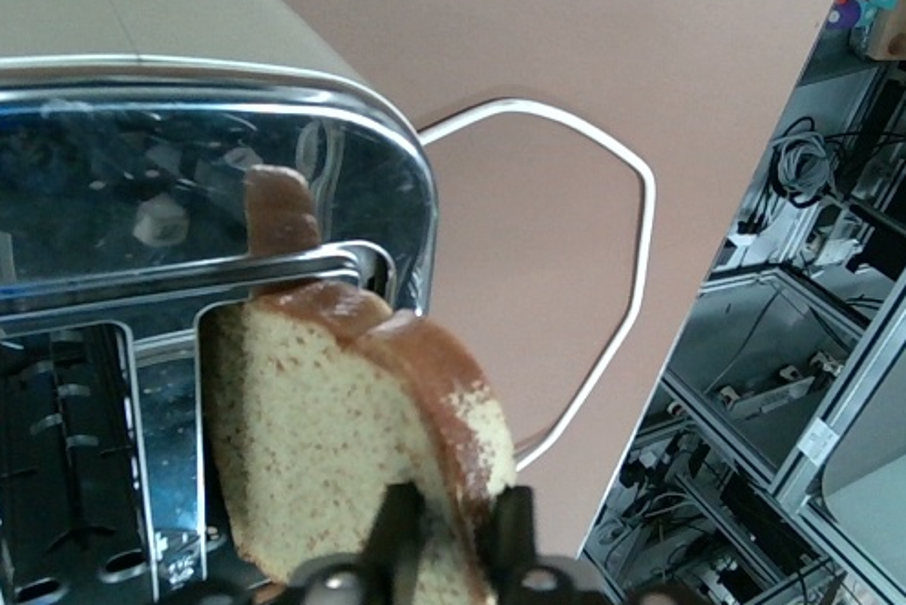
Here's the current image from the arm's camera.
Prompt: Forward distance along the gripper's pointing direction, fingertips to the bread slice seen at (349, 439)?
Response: 0.9cm

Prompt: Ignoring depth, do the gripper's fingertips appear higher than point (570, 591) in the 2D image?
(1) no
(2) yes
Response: 2

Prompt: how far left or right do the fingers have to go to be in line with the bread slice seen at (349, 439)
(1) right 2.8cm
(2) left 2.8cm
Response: 2

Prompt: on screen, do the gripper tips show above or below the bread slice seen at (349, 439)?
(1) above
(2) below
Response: 2

